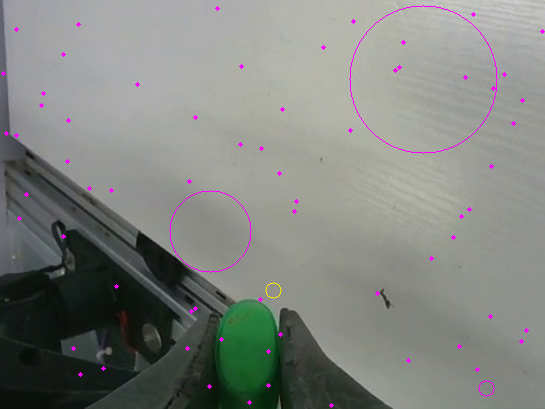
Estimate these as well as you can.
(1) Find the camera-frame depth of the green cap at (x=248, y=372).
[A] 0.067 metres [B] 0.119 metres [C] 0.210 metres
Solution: B
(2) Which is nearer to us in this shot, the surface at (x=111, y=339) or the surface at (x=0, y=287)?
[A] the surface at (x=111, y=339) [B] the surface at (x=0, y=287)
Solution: B
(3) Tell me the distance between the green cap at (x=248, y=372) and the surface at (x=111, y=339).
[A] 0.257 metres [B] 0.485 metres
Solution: B
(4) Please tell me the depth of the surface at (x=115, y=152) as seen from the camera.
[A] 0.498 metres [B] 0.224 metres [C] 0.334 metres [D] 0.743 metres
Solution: A
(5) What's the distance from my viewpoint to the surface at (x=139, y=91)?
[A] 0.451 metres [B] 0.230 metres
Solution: A
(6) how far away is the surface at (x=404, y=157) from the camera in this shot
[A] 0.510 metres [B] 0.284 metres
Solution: B
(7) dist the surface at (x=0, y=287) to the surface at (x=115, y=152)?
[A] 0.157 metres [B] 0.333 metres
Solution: A
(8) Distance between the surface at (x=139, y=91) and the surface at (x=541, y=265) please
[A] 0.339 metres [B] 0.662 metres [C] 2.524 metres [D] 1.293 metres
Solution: A
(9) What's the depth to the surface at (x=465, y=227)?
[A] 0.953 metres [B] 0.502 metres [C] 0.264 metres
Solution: C
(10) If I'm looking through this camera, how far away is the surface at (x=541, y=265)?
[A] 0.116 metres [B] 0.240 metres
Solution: B
